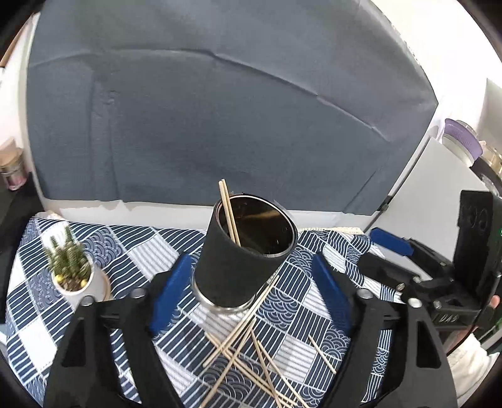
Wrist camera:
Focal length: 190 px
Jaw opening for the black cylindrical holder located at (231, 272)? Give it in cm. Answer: I'd say 9.1 centimetres.
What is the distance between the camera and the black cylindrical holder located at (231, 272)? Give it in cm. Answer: Close to 21.0 centimetres.
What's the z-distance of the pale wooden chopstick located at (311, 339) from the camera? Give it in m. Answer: Maybe 0.276 metres.
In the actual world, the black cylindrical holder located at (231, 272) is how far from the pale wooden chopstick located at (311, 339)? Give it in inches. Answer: It's about 8.8 inches.
